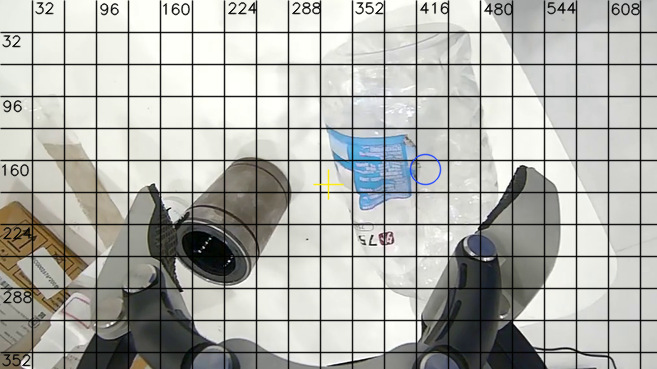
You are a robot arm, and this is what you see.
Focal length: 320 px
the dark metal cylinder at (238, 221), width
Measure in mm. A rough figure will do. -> It measures about 48 mm.
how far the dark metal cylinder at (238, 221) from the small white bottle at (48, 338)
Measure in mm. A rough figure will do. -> About 121 mm apart.
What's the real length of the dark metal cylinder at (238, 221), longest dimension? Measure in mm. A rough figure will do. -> Maybe 82 mm.
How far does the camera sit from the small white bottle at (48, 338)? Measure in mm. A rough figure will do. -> The depth is 170 mm.
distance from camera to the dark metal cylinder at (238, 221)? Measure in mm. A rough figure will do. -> It's roughly 178 mm from the lens.
